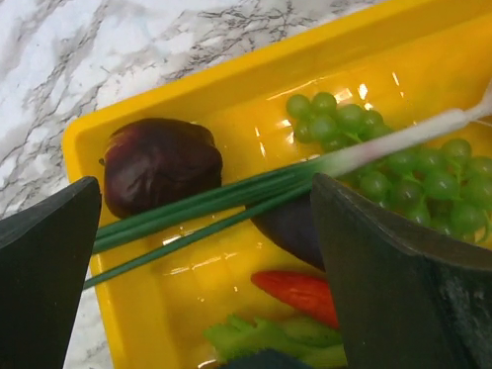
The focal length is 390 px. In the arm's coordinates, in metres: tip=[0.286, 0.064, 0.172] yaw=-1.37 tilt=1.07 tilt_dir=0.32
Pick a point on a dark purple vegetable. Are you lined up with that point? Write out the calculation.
Dark purple vegetable: at (161, 161)
Where the gripper would land if it went straight down: (244, 193)
Error right in the image ≈ -0.052 m
Error up in the image ≈ 0.021 m
Image right, in the arm's axes = (cos(yaw), sin(yaw)) = (cos(-1.37), sin(-1.37)) = (0.199, -0.980)
Image up, in the arm's axes = (-sin(yaw), cos(yaw)) = (0.980, 0.199)
Move = error right · image right + error up · image up = -0.052 · (0.199, -0.980) + 0.021 · (0.980, 0.199) = (0.010, 0.055) m
Target = tip + move = (0.286, 0.064) + (0.010, 0.055) = (0.296, 0.119) m
Length of the move = √(0.010² + 0.055²) = 0.056 m
Lined up (within 0.02 m)? 0.056 ≥ 0.02, so no
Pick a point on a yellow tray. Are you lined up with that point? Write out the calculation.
Yellow tray: at (418, 54)
Where the gripper would land if it went straight down: (244, 193)
Error right in the image ≈ 0.125 m
Error up in the image ≈ 0.101 m
Image right, in the arm's axes = (cos(yaw), sin(yaw)) = (cos(-1.37), sin(-1.37)) = (0.199, -0.980)
Image up, in the arm's axes = (-sin(yaw), cos(yaw)) = (0.980, 0.199)
Move = error right · image right + error up · image up = 0.125 · (0.199, -0.980) + 0.101 · (0.980, 0.199) = (0.124, -0.102) m
Target = tip + move = (0.286, 0.064) + (0.124, -0.102) = (0.410, -0.038) m
Length of the move = √(0.124² + (-0.102)²) = 0.161 m
Lined up (within 0.02 m)? 0.161 ≥ 0.02, so no
